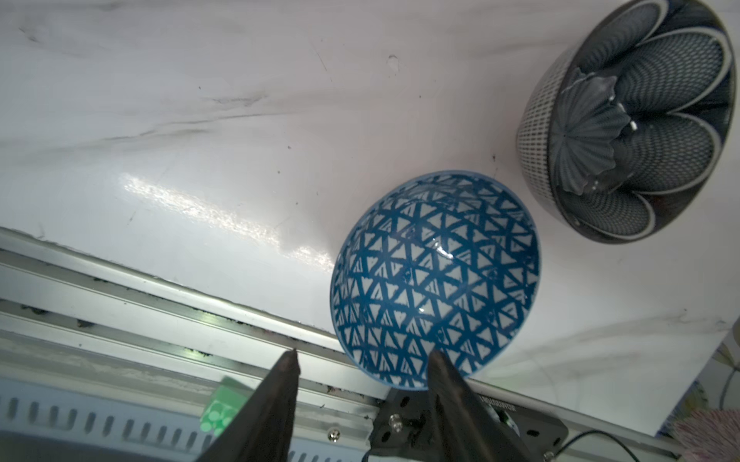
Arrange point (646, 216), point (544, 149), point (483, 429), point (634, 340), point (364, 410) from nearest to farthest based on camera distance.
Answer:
point (483, 429)
point (544, 149)
point (646, 216)
point (364, 410)
point (634, 340)

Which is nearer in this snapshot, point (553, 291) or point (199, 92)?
point (199, 92)

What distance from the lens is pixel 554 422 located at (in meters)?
0.254

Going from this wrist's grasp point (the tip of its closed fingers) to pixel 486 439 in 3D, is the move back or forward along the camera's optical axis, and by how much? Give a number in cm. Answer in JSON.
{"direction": "back", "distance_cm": 3.5}

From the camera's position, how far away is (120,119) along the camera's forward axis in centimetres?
14.0

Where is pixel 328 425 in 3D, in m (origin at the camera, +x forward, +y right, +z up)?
(0.208, -0.027, -0.153)

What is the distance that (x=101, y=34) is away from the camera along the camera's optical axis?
13.0 cm

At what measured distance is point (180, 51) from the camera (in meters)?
0.137

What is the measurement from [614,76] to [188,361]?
0.327 meters

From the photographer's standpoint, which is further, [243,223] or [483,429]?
[243,223]

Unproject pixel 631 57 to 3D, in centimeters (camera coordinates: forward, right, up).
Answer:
(15.0, 15.8, 8.9)

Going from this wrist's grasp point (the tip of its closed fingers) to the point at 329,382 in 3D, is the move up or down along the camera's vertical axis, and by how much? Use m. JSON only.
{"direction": "down", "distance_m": 0.066}

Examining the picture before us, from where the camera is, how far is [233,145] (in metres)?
0.152

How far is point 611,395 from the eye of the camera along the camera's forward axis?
0.265 meters

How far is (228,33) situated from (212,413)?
0.702ft

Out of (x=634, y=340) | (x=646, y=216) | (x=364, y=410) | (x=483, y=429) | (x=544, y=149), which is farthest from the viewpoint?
(x=634, y=340)

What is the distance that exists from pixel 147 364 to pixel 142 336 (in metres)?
0.020

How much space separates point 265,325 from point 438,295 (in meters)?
0.123

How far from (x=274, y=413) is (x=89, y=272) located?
16.8 cm

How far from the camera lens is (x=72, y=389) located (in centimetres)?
16.6

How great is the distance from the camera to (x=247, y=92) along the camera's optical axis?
0.482 ft

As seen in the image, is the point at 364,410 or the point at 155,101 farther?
the point at 364,410

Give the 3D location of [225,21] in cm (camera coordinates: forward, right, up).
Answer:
(13.8, -7.3, 10.0)

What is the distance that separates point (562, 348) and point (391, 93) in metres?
0.260

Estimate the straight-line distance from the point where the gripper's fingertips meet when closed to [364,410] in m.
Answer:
0.152

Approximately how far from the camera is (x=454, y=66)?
0.534 feet

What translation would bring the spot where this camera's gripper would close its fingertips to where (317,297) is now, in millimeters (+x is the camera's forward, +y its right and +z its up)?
(88, -32, 1)
